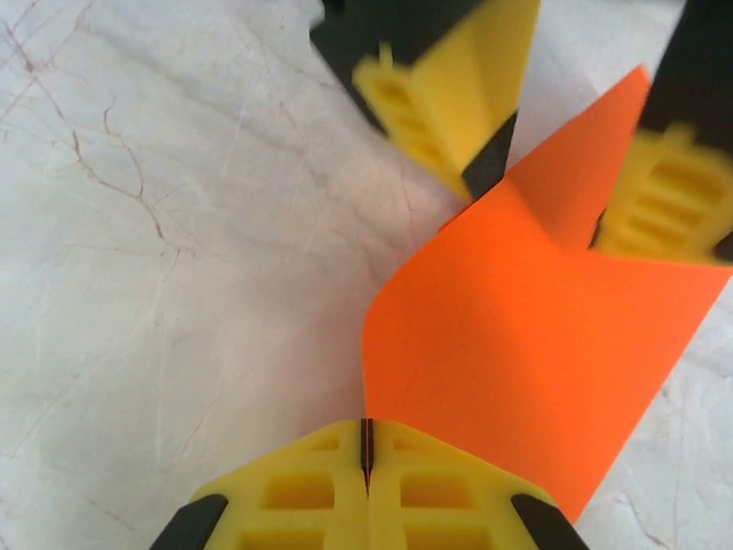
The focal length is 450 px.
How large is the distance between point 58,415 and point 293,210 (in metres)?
0.076

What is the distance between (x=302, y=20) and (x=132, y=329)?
0.359 ft

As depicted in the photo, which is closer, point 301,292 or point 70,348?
point 70,348

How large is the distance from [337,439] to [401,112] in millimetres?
72

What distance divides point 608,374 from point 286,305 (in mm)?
114

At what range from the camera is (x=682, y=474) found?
0.174 meters

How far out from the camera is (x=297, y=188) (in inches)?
5.24

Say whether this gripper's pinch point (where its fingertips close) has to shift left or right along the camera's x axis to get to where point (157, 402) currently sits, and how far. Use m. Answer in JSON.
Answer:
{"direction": "left", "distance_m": 0.050}

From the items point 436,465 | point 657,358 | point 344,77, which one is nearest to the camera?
point 436,465

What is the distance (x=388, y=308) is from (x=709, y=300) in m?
0.149

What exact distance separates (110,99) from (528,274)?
0.132 meters

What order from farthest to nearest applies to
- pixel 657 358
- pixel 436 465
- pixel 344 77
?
pixel 657 358 > pixel 344 77 > pixel 436 465

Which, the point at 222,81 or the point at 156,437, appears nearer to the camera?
the point at 156,437

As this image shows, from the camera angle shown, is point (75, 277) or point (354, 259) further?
point (354, 259)

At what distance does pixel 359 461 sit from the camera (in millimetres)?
73

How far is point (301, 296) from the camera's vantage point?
127mm

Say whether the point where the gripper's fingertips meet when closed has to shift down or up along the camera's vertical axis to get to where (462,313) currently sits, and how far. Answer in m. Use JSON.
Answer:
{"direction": "up", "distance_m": 0.024}

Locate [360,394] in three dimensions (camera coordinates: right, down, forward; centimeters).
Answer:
(0.0, 3.4, 12.8)

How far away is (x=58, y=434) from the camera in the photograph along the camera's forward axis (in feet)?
0.322

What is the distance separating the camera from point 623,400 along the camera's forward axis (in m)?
0.157

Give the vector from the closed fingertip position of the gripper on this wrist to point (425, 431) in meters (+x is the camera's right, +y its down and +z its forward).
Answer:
(0.016, 0.008, 0.032)

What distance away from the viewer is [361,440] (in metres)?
0.080

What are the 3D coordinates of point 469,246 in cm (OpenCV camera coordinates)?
(3.4, -0.9, 14.0)

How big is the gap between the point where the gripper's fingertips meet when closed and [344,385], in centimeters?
3.5

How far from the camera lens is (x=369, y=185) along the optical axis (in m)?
0.143

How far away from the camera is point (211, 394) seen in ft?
0.369

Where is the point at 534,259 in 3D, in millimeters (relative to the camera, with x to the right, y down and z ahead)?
(57, -6, 148)
